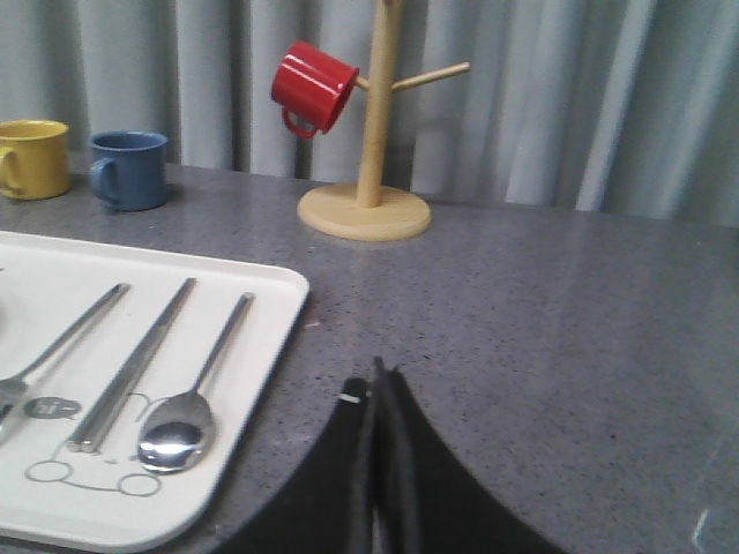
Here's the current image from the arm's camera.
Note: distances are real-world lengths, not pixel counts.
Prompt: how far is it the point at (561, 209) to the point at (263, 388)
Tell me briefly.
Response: Roughly 49.1 cm in a straight line.

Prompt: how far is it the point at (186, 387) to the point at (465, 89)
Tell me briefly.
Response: Roughly 48.0 cm in a straight line.

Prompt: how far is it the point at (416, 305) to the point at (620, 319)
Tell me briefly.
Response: Roughly 16.9 cm in a straight line.

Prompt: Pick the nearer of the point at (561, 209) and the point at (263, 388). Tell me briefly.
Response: I'd say the point at (263, 388).

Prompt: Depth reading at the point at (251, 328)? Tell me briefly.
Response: I'd say 41.1 cm.

